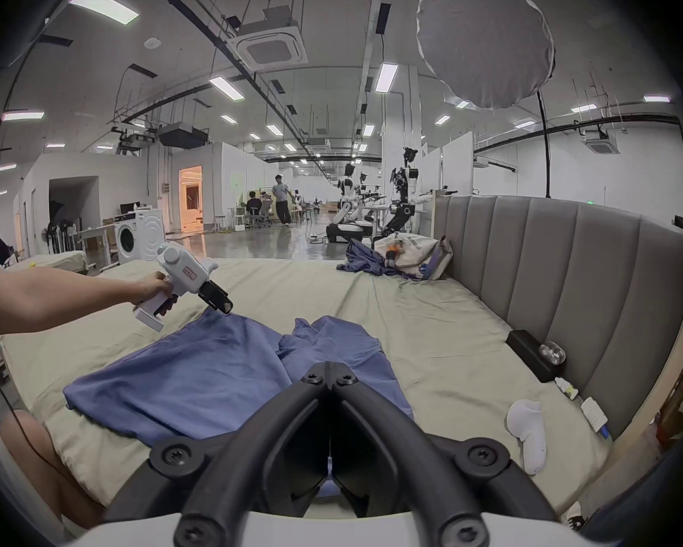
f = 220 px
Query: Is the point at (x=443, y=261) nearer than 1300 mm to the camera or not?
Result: yes
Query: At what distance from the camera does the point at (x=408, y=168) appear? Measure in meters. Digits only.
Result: 2.320
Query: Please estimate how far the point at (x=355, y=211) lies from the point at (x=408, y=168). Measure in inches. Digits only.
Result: 81.4
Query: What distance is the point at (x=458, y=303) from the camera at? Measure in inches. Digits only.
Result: 25.0
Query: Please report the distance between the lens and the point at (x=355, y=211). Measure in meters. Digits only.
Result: 4.327
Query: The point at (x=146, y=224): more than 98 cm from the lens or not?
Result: yes
